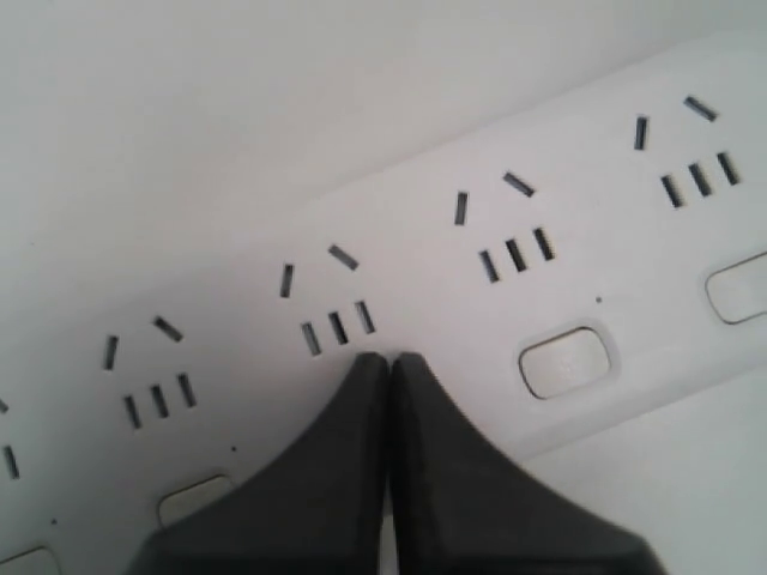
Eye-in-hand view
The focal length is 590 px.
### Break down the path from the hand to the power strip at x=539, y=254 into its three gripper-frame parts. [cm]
Right: 3.2 centimeters, up: 3.1 centimeters and forward: 1.8 centimeters.

